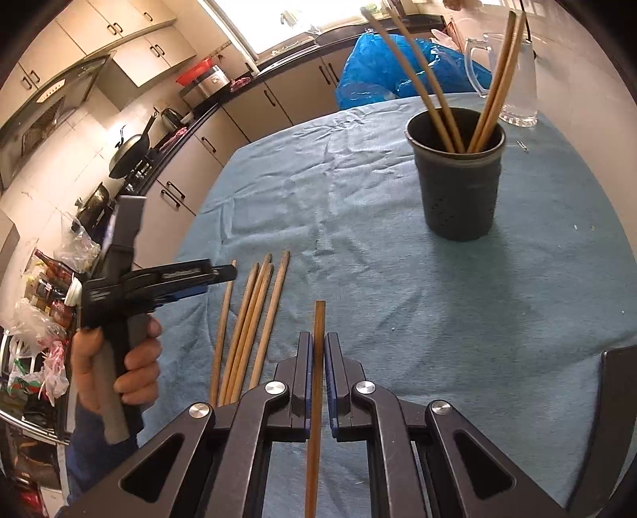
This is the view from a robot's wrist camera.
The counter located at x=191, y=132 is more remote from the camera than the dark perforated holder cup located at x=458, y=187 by 92.3 cm.
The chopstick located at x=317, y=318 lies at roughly 13.0 cm from the camera.
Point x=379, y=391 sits 7.3 cm from the camera.
